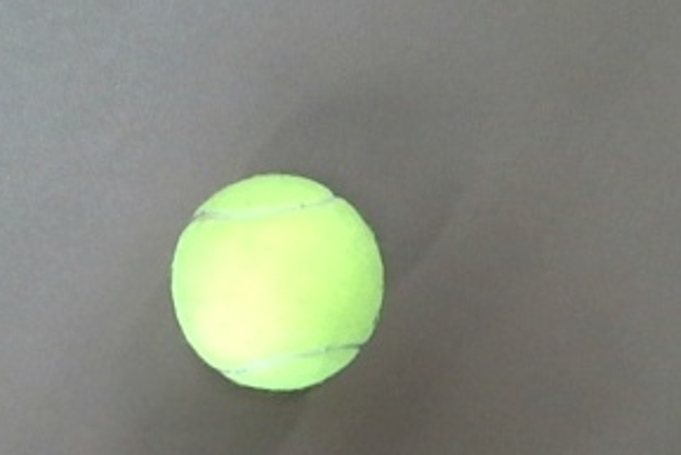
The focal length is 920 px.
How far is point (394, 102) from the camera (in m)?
0.308
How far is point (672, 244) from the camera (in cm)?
32.1
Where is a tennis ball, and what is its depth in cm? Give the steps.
Position in the image: (276, 274)
Endpoints: (276, 175), (276, 390)
Apparent size = 390 - 175 = 215 px
Actual size: about 6.4 cm
Distance = focal length * actual size / apparent size = 920 * 6.4 / 215 = 27.4 cm
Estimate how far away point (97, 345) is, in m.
0.313
